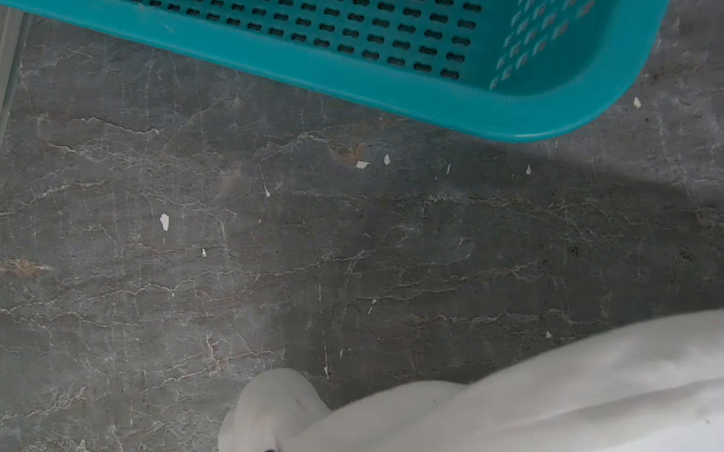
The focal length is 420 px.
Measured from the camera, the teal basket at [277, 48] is 5.8 inches away.
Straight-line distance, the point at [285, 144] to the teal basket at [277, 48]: 4.2 inches.
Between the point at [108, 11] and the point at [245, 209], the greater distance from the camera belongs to the point at [245, 209].
